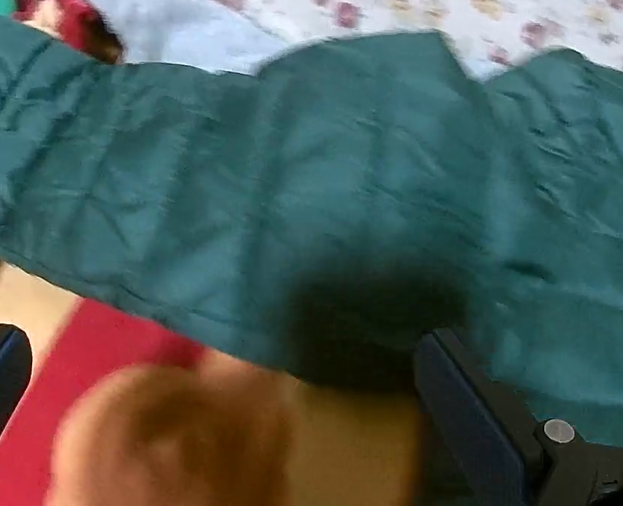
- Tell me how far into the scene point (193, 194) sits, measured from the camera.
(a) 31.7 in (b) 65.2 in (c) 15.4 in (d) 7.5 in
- d
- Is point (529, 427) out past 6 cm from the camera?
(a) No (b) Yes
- b
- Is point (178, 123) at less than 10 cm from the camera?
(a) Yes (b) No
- b
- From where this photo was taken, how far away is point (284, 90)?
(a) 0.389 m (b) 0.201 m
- b
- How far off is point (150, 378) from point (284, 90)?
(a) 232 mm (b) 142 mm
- b
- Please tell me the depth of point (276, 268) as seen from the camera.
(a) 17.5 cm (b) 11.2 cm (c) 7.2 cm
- a
